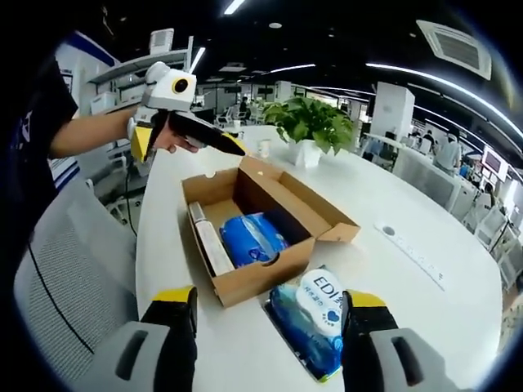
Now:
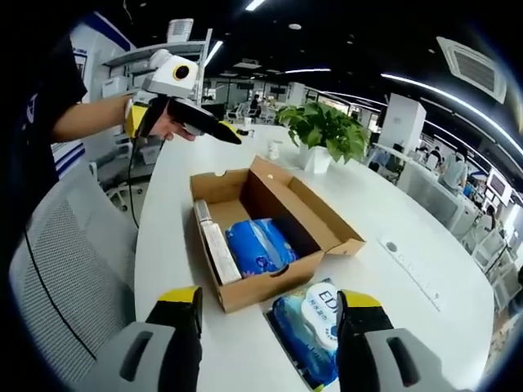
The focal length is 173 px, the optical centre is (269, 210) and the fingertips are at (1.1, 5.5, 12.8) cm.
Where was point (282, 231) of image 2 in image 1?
[274, 223]
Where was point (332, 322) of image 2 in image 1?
[328, 308]
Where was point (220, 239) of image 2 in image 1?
[213, 236]
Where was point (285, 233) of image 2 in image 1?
[277, 224]
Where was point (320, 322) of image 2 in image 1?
[316, 308]
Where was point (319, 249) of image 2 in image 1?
[309, 236]
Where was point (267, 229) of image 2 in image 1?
[259, 223]
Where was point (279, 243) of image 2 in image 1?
[270, 235]
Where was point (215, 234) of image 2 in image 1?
[208, 232]
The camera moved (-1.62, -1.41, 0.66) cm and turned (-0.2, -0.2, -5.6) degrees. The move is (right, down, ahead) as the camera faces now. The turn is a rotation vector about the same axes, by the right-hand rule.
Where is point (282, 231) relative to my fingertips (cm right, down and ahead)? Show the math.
Match in image 1: (274, 223)
Lens distortion: small
Corrected for the turn = (274, 223) rotated by (0.2, 0.2, 5.6) degrees = (273, 223)
Parallax in x = 273 − 282 = -9 px, too small to triangulate
Depth ≈ 31.3 cm
Right of the camera ≈ 2.5 cm
Down from the camera ≈ 3.9 cm
Offset = (right, down, depth) − fingertips = (2.5, 3.9, 31.3) − (1.1, 5.5, 12.8) = (1.4, -1.6, 18.5) cm
Between the fingers? no
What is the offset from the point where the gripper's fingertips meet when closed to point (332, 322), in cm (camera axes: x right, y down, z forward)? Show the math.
Match in image 1: (328, 308)
Lens distortion: too large to triangulate
Depth ≈ 16.4 cm
Right of the camera ≈ 7.5 cm
Down from the camera ≈ 13.5 cm
Offset = (right, down, depth) − fingertips = (7.5, 13.5, 16.4) − (1.1, 5.5, 12.8) = (6.4, 8.0, 3.6) cm
Between the fingers? no
